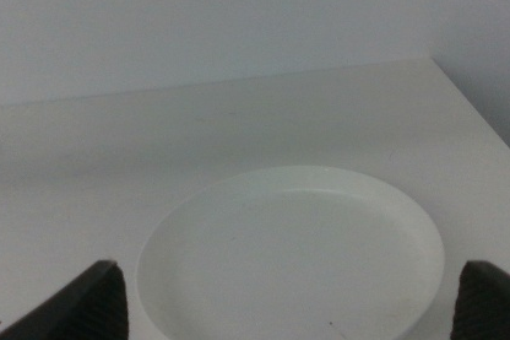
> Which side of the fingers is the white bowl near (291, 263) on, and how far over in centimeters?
right by 1.3
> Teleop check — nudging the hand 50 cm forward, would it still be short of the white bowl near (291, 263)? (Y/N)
N.
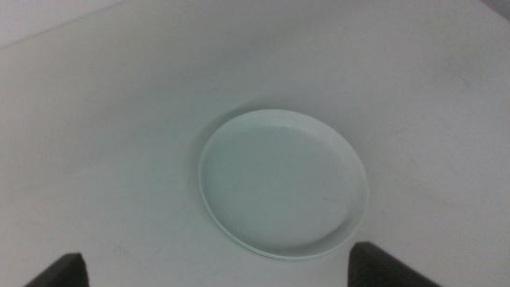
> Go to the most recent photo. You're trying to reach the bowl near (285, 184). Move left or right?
right
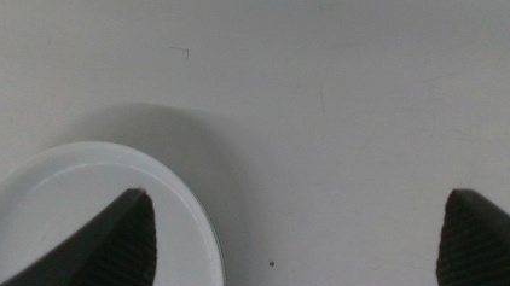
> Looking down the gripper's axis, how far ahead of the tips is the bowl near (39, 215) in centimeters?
22.5
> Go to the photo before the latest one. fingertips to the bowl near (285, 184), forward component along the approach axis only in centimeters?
35.1
